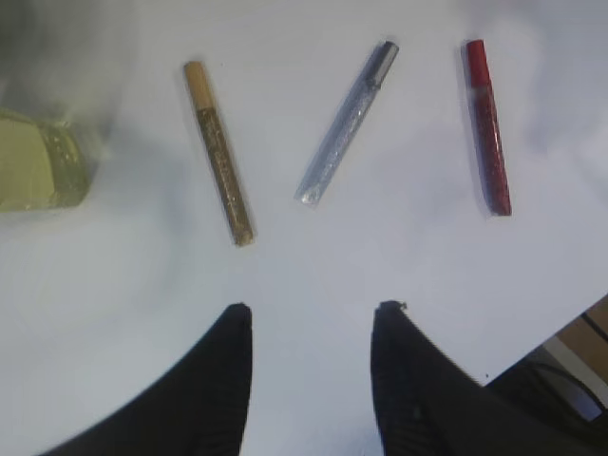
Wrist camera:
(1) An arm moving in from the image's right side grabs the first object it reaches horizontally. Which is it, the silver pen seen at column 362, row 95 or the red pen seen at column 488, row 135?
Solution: the red pen
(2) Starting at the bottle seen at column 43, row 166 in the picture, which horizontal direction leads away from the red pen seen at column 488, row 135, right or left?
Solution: left
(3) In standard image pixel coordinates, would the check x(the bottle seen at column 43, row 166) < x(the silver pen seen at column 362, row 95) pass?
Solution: yes
